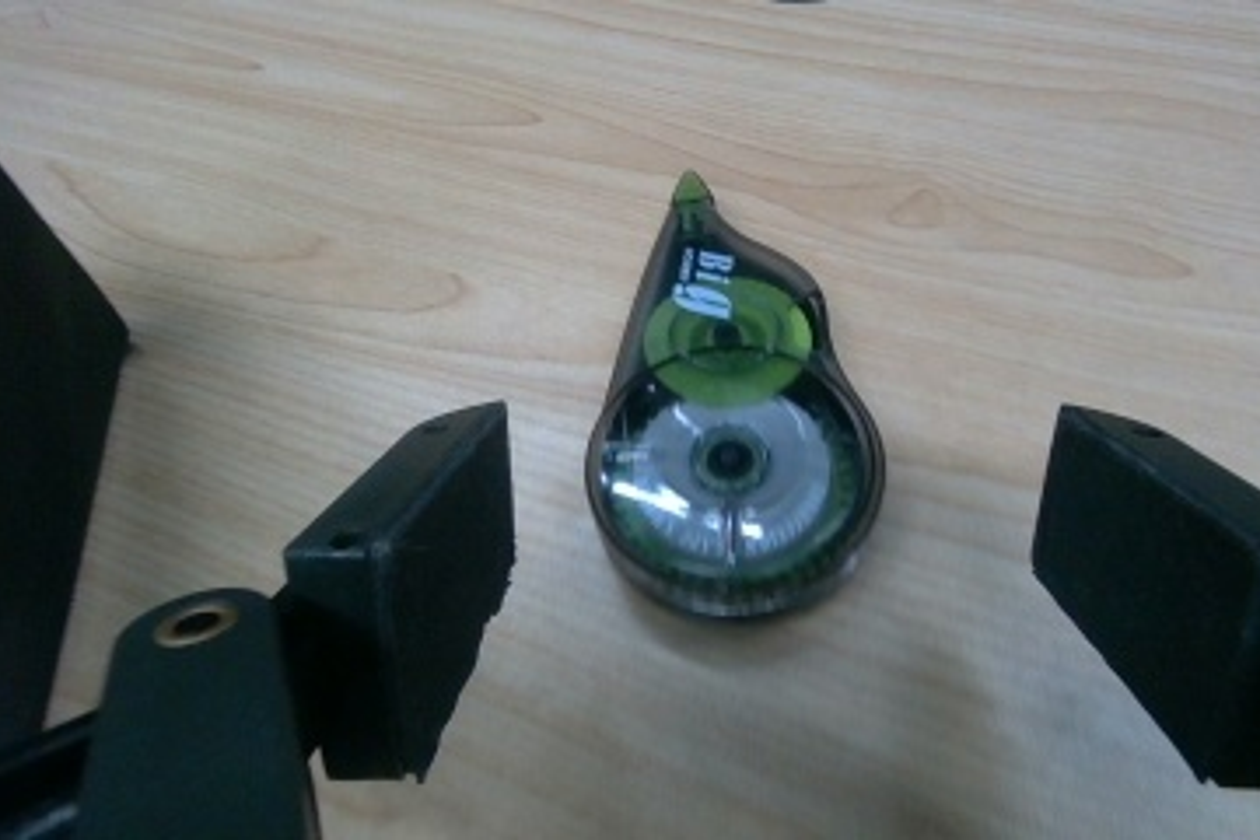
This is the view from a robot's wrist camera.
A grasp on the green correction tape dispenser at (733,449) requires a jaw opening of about 5 cm.
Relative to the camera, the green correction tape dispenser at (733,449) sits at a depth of 13 cm.
